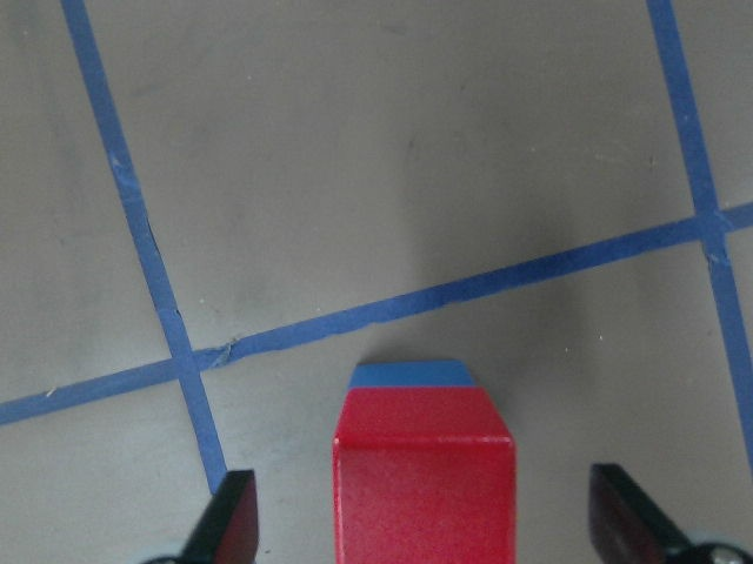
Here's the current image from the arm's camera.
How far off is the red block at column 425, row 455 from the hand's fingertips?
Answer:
0.7 inches.
